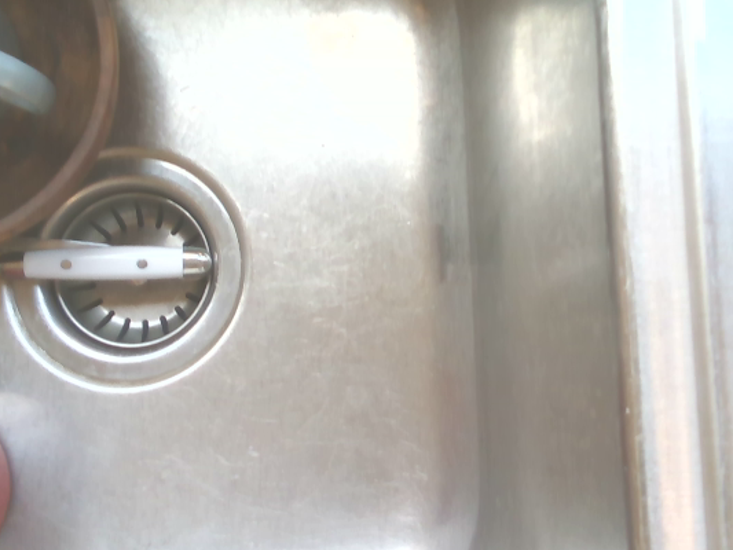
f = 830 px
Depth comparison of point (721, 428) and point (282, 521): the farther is point (282, 521).
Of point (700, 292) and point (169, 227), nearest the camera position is point (700, 292).
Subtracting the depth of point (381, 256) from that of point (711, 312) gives -170 millimetres.
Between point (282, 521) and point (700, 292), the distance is 229 millimetres.
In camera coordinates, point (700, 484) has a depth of 206 millimetres.
